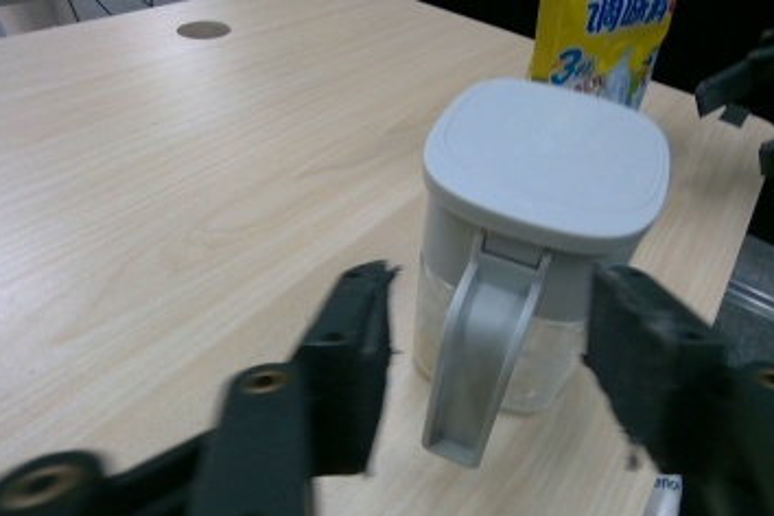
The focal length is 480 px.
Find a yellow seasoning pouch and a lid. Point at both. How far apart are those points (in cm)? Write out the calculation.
Yellow seasoning pouch: at (597, 36), depth ≈ 26.1 cm
Lid: at (547, 158), depth ≈ 14.9 cm
Offset across the image ≈ 10.6 cm
Depth offset = 26.1 − 14.9 = 11.2 cm
Total distance = √(offset across the image² + depth offset²) = √(10.6² + 11.2²) = 15.4 cm
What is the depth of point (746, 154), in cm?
40.8
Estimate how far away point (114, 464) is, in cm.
17.8
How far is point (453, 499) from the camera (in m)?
0.183
